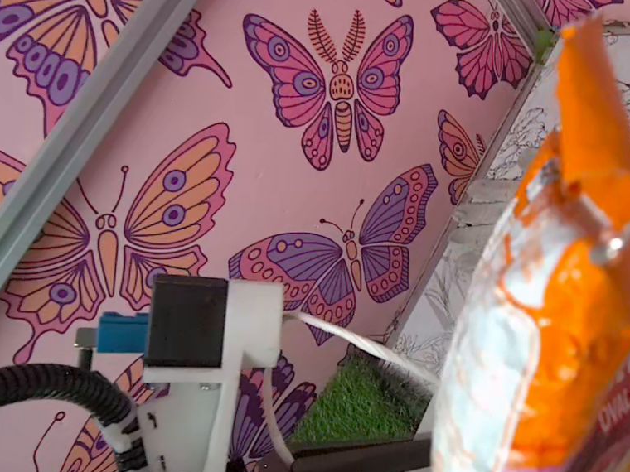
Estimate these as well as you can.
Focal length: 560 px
If you stretched a string from the orange packet seen at column 550, row 333 straight to the point at column 546, row 316, how long would it be?
about 0.2 centimetres
If you stretched a string from the point at column 246, row 190 straight to the point at column 482, row 315, how long would it be?
about 58.9 centimetres
If you stretched a string from the point at column 626, row 139 straight to the point at column 337, row 75, how long would it be?
about 62.9 centimetres
If you stretched a string from the point at column 382, row 275 straight to the point at column 576, row 379, how long would it be?
about 69.8 centimetres
depth from camera for the orange packet seen at column 550, row 333
about 6.1 centimetres
What's the distance from my viewpoint to the point at column 246, row 190?
about 64.9 centimetres
Do you think the point at column 626, row 139 or the point at column 382, row 275 is closer to the camera?
the point at column 626, row 139
